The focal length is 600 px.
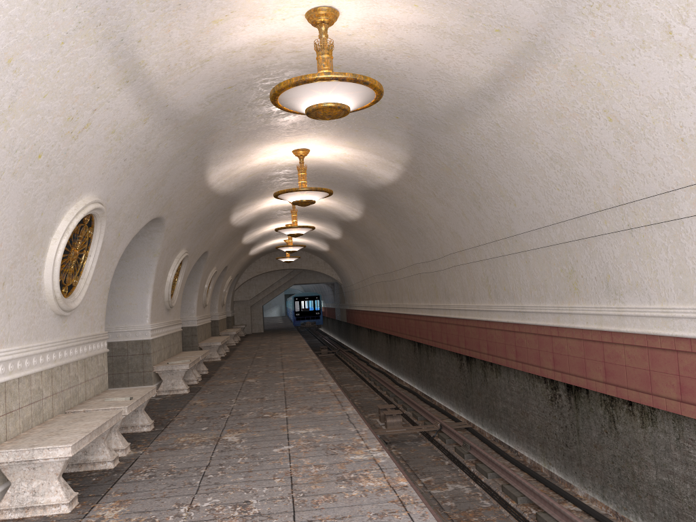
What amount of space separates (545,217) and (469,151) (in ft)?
4.31

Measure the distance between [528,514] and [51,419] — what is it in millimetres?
5035

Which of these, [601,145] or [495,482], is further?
[495,482]

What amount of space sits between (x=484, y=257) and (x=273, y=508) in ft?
20.0

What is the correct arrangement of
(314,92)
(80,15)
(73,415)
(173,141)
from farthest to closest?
1. (173,141)
2. (73,415)
3. (314,92)
4. (80,15)

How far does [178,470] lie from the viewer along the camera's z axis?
5497 millimetres

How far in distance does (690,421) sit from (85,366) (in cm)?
615

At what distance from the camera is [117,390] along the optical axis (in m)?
7.44

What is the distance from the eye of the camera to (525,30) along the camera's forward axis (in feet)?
16.1

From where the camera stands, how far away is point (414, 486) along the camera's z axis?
7.12 metres

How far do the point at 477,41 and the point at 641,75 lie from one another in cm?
150

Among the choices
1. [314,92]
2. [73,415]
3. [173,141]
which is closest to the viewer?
[314,92]

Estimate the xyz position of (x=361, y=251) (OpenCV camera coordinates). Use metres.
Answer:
(0.43, -0.32, 19.46)

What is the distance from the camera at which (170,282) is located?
1151 centimetres

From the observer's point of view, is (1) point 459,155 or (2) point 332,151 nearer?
(1) point 459,155

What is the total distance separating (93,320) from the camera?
7.15 m

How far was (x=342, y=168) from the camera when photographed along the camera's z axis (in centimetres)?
1134

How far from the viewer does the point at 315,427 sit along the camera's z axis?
23.0 feet

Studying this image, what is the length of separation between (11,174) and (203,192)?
581 cm

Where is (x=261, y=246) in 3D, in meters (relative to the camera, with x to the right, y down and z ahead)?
(-3.48, -0.59, 24.23)

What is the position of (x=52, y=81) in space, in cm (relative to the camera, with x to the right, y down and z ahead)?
(-205, -125, 418)

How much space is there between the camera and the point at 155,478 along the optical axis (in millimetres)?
5250
